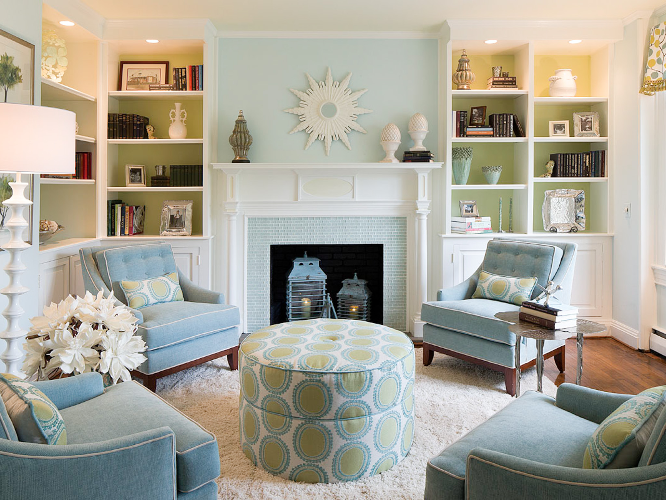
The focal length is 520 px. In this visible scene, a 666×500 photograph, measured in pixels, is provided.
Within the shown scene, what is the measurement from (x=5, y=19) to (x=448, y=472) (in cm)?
316

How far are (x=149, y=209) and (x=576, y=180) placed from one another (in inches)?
146

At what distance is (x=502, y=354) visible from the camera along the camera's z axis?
3154mm

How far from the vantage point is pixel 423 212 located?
14.5 ft

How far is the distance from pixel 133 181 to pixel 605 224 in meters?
4.07

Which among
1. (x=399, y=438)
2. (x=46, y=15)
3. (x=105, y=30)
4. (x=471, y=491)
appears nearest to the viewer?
(x=471, y=491)

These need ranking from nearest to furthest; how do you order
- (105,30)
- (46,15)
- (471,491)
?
(471,491) → (46,15) → (105,30)

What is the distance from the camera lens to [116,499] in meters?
1.39

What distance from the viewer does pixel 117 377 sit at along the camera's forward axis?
196cm

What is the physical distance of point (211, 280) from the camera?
14.9ft

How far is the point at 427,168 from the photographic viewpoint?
4359mm

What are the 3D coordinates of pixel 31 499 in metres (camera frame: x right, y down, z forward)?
(-0.74, 0.61, 1.29)

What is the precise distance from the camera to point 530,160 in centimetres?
441

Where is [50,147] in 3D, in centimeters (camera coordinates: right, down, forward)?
(-116, -42, 215)

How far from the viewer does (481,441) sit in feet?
5.38

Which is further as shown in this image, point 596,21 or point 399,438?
point 596,21

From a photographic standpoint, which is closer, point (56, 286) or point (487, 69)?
point (56, 286)

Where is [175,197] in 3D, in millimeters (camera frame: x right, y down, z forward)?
(-1406, -471, 4656)

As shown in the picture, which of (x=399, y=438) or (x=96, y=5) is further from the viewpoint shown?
(x=96, y=5)

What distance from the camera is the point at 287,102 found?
4.52m

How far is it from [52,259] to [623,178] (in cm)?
434

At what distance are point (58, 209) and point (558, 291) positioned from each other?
3.88m

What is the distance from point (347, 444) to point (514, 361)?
1.41 meters
